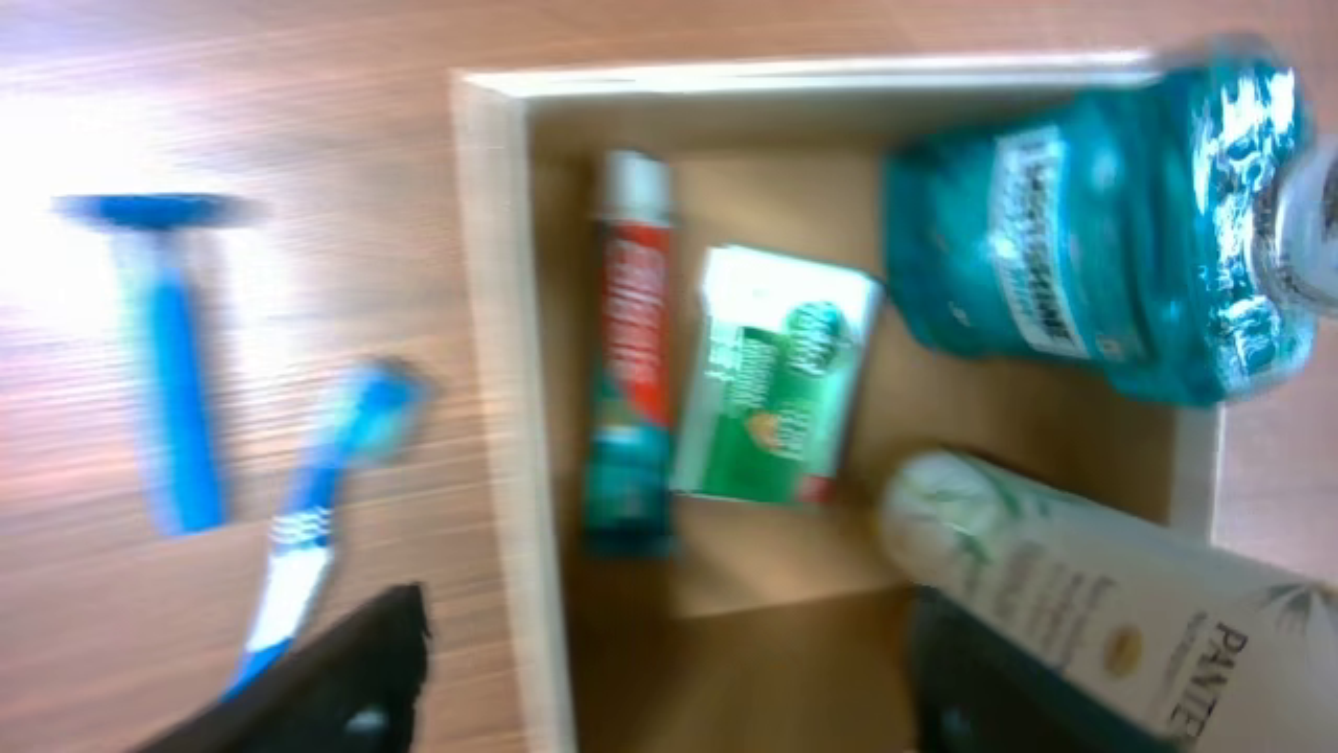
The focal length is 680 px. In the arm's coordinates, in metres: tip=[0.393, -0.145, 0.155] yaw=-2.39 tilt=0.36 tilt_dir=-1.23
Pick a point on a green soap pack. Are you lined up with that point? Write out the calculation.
Green soap pack: pixel (787, 306)
Where the gripper would land: (607, 418)
Offset right in the picture ≈ 0.061 m
Offset up in the picture ≈ 0.040 m
Picture right, in the arm's axes = (cos(yaw), sin(yaw)) = (cos(-2.39), sin(-2.39)) = (-0.731, -0.683)
Picture up, in the arm's axes = (-sin(yaw), cos(yaw)) = (0.683, -0.731)
Move = offset right · picture right + offset up · picture up = 0.061 · (-0.731, -0.683) + 0.040 · (0.683, -0.731) = (-0.017, -0.071) m
Target = tip + move = (0.393, -0.145) + (-0.017, -0.071) = (0.376, -0.216) m
Distance to move = √((-0.017)² + (-0.071)²) = 0.073 m
Lined up (within 0.02 m)? 0.073 ≥ 0.02, so no
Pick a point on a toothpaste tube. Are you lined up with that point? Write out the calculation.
Toothpaste tube: pixel (630, 452)
Where the gripper would land: (607, 418)
Offset right in the picture ≈ 0.007 m
Offset up in the picture ≈ -0.012 m
Picture right, in the arm's axes = (cos(yaw), sin(yaw)) = (cos(-2.39), sin(-2.39)) = (-0.731, -0.683)
Picture up, in the arm's axes = (-sin(yaw), cos(yaw)) = (0.683, -0.731)
Move = offset right · picture right + offset up · picture up = 0.007 · (-0.731, -0.683) + (-0.012) · (0.683, -0.731) = (-0.013, 0.004) m
Target = tip + move = (0.393, -0.145) + (-0.013, 0.004) = (0.380, -0.141) m
Distance to move = √((-0.013)² + 0.004²) = 0.014 m
Lined up (within 0.02 m)? 0.014 < 0.02, so yes
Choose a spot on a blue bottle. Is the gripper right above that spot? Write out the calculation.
Blue bottle: pixel (1113, 229)
Where the gripper would land: (607, 418)
Offset right in the picture ≈ 0.109 m
Offset up in the picture ≈ 0.061 m
Picture right, in the arm's axes = (cos(yaw), sin(yaw)) = (cos(-2.39), sin(-2.39)) = (-0.731, -0.683)
Picture up, in the arm's axes = (-sin(yaw), cos(yaw)) = (0.683, -0.731)
Move = offset right · picture right + offset up · picture up = 0.109 · (-0.731, -0.683) + 0.061 · (0.683, -0.731) = (-0.038, -0.119) m
Target = tip + move = (0.393, -0.145) + (-0.038, -0.119) = (0.355, -0.264) m
Distance to move = √((-0.038)² + (-0.119)²) = 0.125 m
Lined up (within 0.02 m)? 0.125 ≥ 0.02, so no
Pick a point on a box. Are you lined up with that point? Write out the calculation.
Box: pixel (722, 649)
Where the gripper would land: (607, 418)
Offset right in the picture ≈ 0.043 m
Offset up in the picture ≈ -0.091 m
Picture right, in the arm's axes = (cos(yaw), sin(yaw)) = (cos(-2.39), sin(-2.39)) = (-0.731, -0.683)
Picture up, in the arm's axes = (-sin(yaw), cos(yaw)) = (0.683, -0.731)
Move = offset right · picture right + offset up · picture up = 0.043 · (-0.731, -0.683) + (-0.091) · (0.683, -0.731) = (-0.094, 0.037) m
Target = tip + move = (0.393, -0.145) + (-0.094, 0.037) = (0.299, -0.108) m
Distance to move = √((-0.094)² + 0.037²) = 0.101 m
Lined up (within 0.02 m)? 0.101 ≥ 0.02, so no
